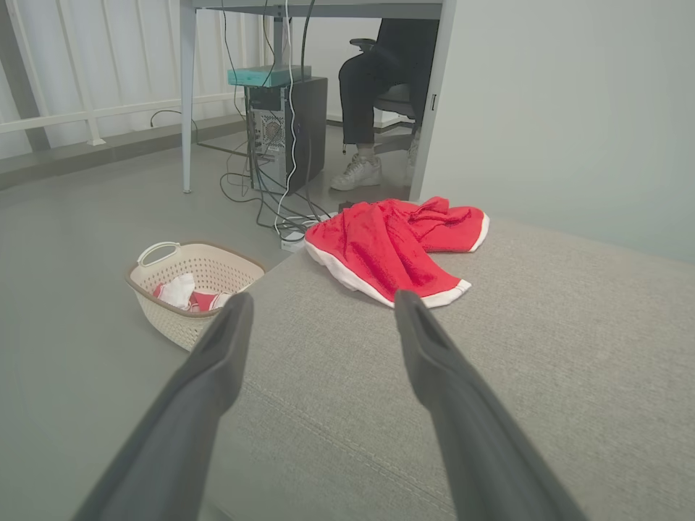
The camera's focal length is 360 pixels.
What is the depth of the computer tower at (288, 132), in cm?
152.1
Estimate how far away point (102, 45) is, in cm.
180.8
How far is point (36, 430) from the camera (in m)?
0.662
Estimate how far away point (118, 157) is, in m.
2.090
